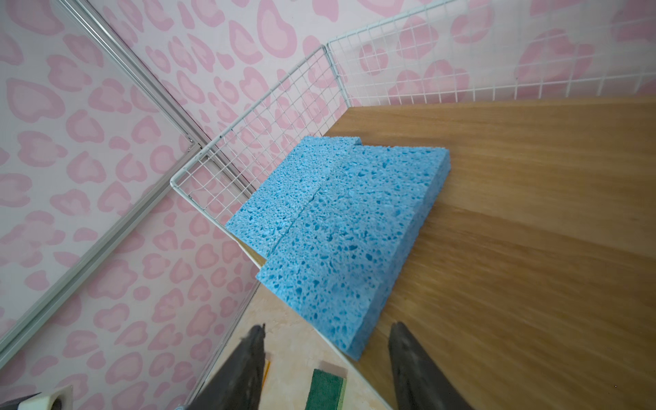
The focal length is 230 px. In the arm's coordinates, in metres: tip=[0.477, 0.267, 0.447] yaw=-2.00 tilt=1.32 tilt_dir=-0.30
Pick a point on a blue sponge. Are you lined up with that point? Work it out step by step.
Blue sponge: pixel (260, 222)
Going straight down, the gripper lands at: (333, 344)
Gap right in the picture ≈ -0.060 m
Gap up in the picture ≈ 0.092 m
Picture right, in the arm's axes = (cos(yaw), sin(yaw)) = (cos(-2.00), sin(-2.00)) = (-0.416, -0.909)
Picture up, in the arm's axes = (-sin(yaw), cos(yaw)) = (0.909, -0.416)
Move = gap right × picture right + gap up × picture up = -0.060 × (-0.416, -0.909) + 0.092 × (0.909, -0.416) = (0.109, 0.016) m
New position = tip + move = (0.477, 0.267) + (0.109, 0.016) = (0.586, 0.283) m
Distance to move = √(0.109² + 0.016²) = 0.110 m
Lined up (within 0.02 m)? 0.110 ≥ 0.02, so no
